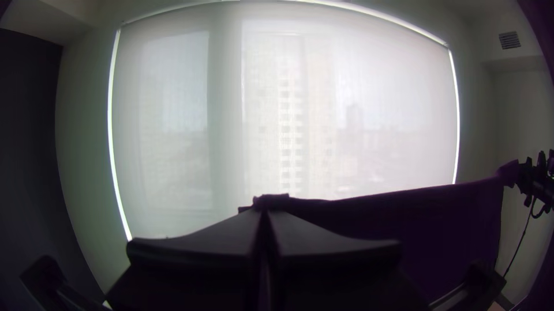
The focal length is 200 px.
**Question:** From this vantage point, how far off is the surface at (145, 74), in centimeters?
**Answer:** Around 73 cm

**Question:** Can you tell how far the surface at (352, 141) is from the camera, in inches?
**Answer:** Around 31 in

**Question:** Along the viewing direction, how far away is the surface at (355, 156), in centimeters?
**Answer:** Around 81 cm

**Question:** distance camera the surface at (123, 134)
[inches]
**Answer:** Around 31 in

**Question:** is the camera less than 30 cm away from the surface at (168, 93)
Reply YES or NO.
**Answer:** NO

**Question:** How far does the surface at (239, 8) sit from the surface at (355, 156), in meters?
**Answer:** Around 0.83 m

